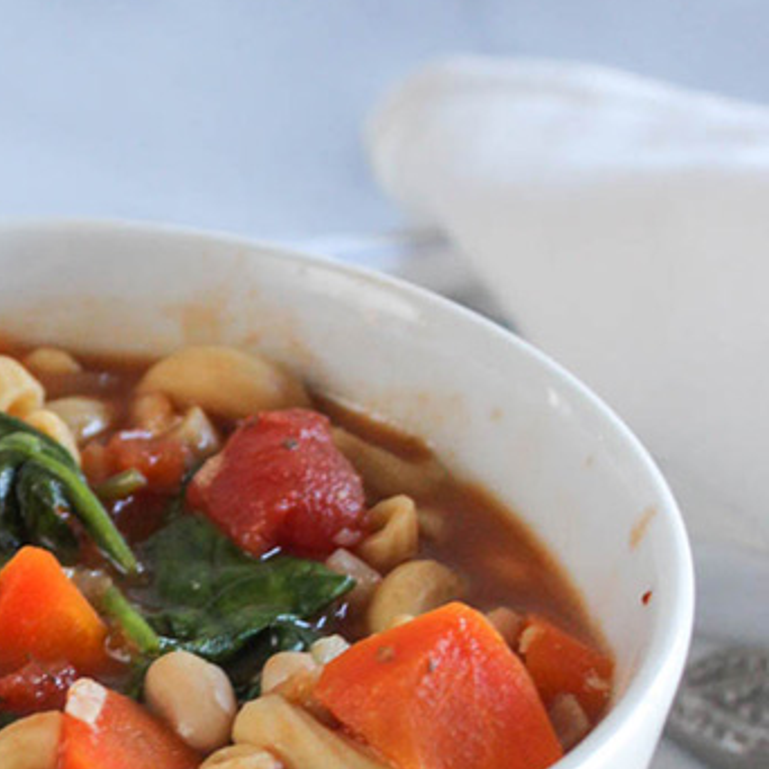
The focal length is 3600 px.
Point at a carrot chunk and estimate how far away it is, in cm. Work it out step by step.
Location: (444, 704)
Edge pixels: (333, 657), (558, 756)
Size in pixels = √((558 - 333)² + (756 - 657)²) = 246 px
Real size ≈ 2.9 cm
Depth = focal length · real size / size in pixels = 3600 · 2.9 / 246 = 42.4 cm
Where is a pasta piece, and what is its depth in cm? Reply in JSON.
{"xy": [333, 767], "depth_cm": 42.0}
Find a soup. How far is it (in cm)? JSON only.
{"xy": [68, 617], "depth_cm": 44.7}
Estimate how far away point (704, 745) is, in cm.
48.6
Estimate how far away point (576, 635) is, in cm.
45.2
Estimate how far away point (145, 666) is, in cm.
44.3
